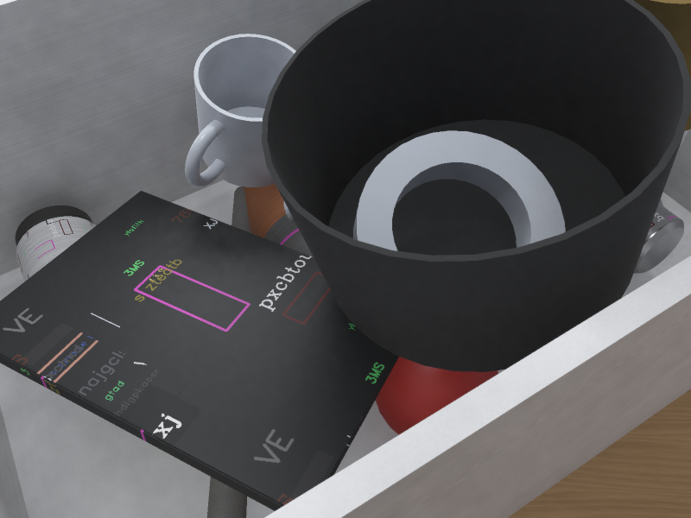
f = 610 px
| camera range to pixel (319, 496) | 0.192 m |
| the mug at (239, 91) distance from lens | 0.498 m |
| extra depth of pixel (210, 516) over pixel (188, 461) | 0.058 m |
